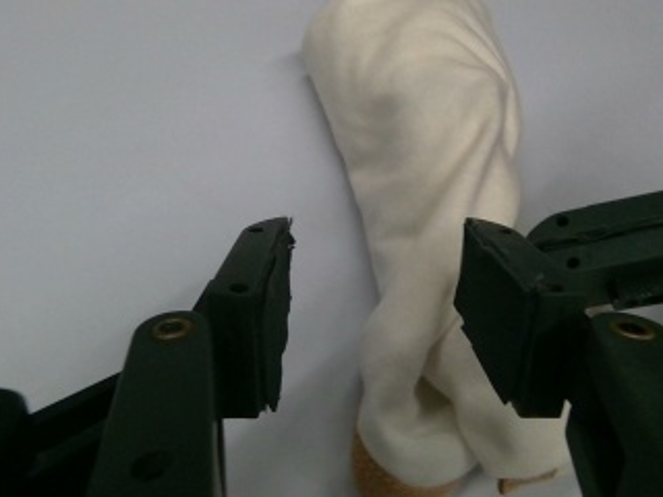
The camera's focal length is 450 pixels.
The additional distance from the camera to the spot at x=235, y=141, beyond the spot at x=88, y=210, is 27 millimetres.
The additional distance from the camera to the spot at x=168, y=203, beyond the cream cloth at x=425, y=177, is 29 millimetres.
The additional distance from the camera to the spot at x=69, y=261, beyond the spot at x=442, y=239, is 27 millimetres.
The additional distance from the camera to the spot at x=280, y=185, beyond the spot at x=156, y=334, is 102 millimetres.
